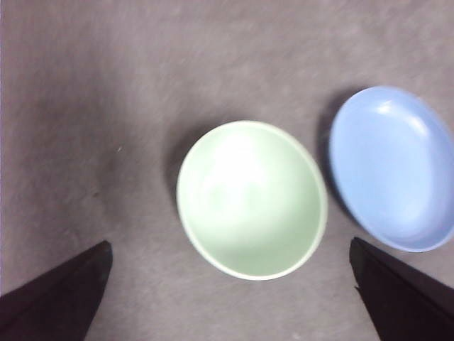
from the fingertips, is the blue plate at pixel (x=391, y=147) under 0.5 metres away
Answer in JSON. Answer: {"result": true}
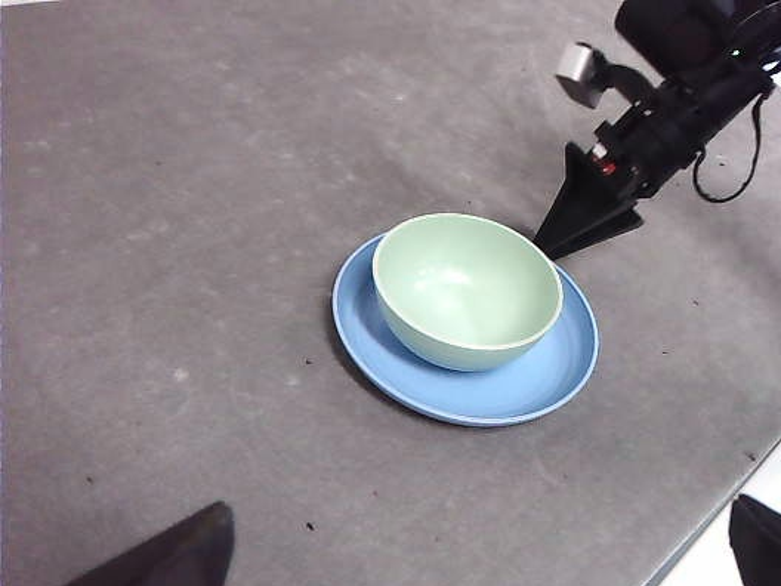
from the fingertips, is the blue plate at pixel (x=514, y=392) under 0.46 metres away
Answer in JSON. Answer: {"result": true}
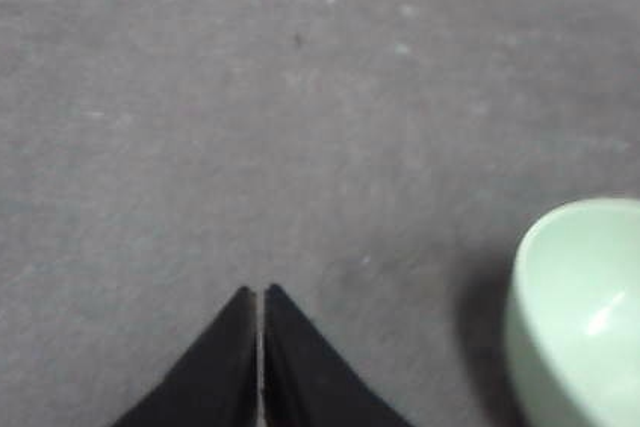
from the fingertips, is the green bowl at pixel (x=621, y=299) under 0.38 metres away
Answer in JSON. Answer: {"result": true}
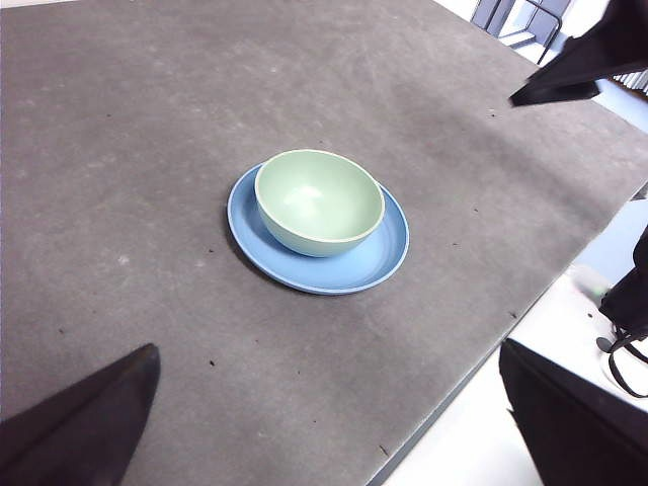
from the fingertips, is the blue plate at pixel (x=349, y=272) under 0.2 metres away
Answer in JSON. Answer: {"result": false}
